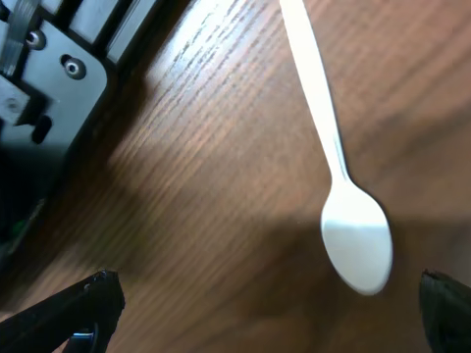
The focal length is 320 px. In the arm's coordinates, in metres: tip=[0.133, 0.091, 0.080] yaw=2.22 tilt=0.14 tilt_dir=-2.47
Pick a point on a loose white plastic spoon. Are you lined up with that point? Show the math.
Loose white plastic spoon: at (356, 240)
Going straight down, the gripper lands at: (265, 182)
Error right in the image: about 0.056 m
Error up in the image: about -0.035 m
Image right, in the arm's axes = (cos(yaw), sin(yaw)) = (cos(2.22), sin(2.22)) = (-0.605, 0.797)
Image up, in the arm's axes = (-sin(yaw), cos(yaw)) = (-0.797, -0.605)
Move = error right * image right + error up * image up = 0.056 * (-0.605, 0.797) + (-0.035) * (-0.797, -0.605) = (-0.006, 0.066) m
Goal = tip + move = (0.133, 0.091) + (-0.006, 0.066) = (0.127, 0.157) m
Distance to move = sqrt((-0.006)^2 + 0.066^2) = 0.066 m
Lined up (within 0.02 m)? 0.066 >= 0.02, so no
